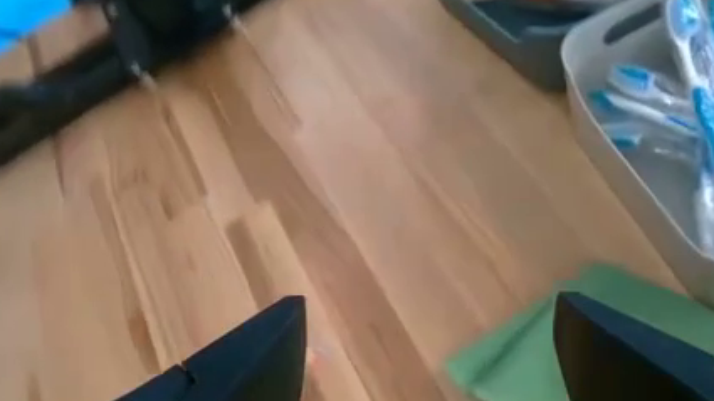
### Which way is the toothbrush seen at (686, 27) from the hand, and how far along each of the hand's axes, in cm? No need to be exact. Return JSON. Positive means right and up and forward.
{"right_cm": 17, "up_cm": 5, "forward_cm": 26}

